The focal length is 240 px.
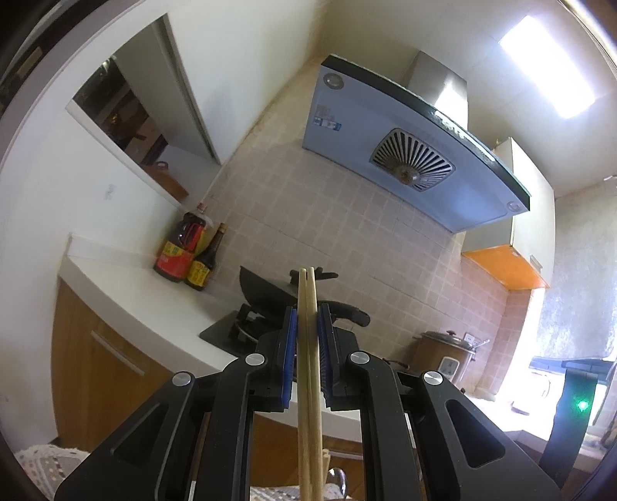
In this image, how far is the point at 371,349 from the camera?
3.162ft

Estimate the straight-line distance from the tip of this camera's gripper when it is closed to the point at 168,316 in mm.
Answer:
416

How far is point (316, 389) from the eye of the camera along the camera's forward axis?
0.343ft

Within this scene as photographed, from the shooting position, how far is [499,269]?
0.981 meters

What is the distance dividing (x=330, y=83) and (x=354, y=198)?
0.541 metres

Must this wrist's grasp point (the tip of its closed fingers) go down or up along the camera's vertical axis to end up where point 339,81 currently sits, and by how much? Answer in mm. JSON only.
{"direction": "up", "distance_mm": 564}

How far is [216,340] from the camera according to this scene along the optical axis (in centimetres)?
43.8

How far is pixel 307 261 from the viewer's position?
974mm

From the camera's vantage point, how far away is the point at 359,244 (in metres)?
1.013

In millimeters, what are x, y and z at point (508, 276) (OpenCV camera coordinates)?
(1141, 119, 994)

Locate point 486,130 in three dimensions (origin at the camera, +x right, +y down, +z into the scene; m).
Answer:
(1.135, -0.793, 1.032)

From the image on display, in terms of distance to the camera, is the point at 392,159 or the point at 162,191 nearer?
the point at 162,191

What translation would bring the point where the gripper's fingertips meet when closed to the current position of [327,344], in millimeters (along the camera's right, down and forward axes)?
(8, 2, -38)

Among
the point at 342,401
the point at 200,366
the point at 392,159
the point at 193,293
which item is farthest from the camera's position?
the point at 392,159

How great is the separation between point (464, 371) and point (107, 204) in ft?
4.355

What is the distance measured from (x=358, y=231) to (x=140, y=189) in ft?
2.780

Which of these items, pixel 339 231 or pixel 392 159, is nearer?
pixel 392 159

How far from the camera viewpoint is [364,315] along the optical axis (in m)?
0.371

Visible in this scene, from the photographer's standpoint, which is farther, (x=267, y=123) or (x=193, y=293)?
(x=267, y=123)

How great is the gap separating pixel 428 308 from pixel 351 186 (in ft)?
2.265

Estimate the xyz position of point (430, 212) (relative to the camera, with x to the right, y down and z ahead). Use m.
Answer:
(0.612, -0.212, 1.058)

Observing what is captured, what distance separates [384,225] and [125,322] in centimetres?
101.8

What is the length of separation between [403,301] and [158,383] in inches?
38.94

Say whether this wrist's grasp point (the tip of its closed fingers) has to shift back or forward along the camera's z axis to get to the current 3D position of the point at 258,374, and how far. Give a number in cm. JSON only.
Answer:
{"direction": "back", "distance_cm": 5.4}

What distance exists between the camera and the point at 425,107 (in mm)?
560

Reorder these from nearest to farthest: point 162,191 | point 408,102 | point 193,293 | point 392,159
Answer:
point 408,102 < point 162,191 < point 193,293 < point 392,159

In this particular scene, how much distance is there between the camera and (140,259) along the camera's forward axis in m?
0.630
